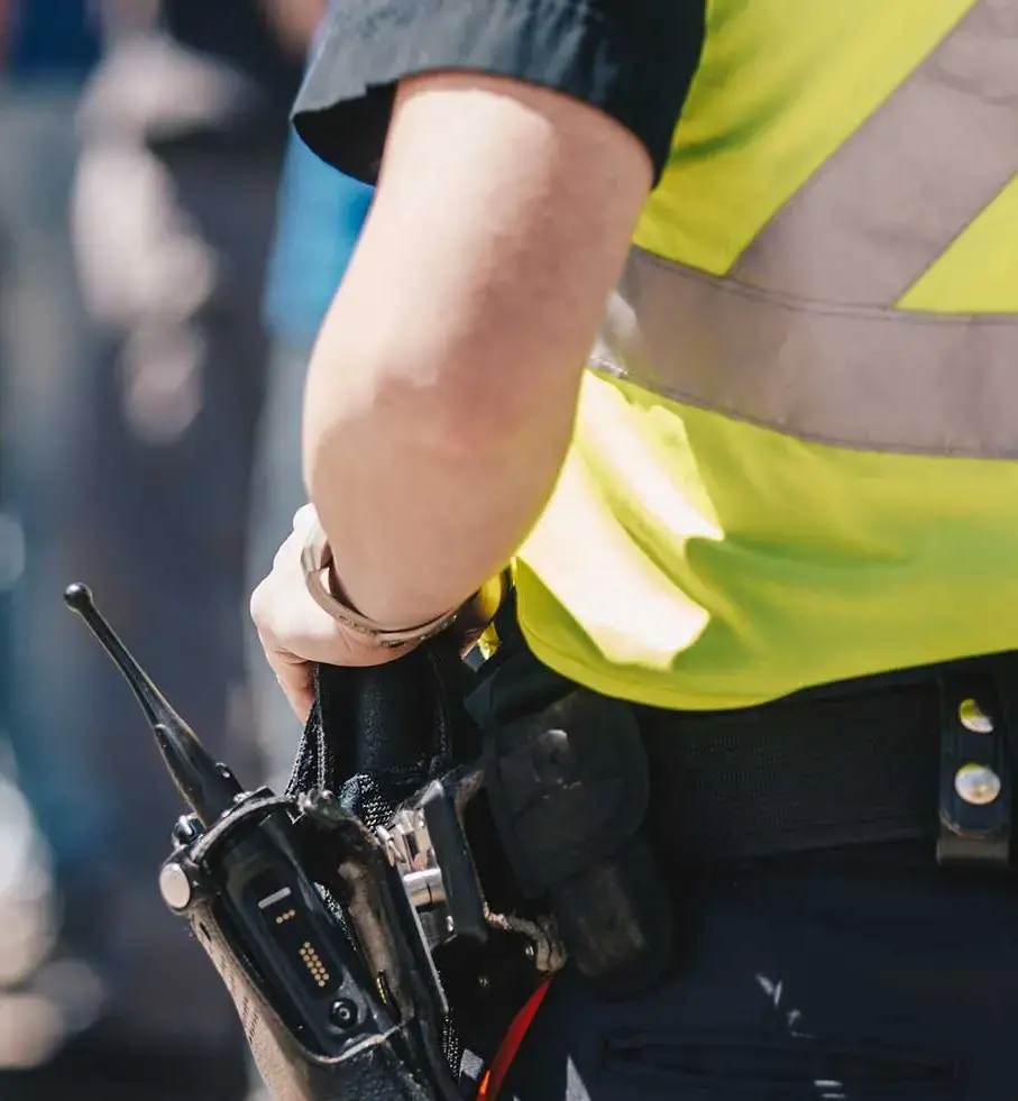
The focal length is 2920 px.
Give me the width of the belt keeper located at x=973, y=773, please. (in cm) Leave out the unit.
2.5

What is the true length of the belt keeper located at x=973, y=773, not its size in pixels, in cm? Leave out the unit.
7.0

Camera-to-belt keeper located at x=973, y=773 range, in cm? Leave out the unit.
105.8

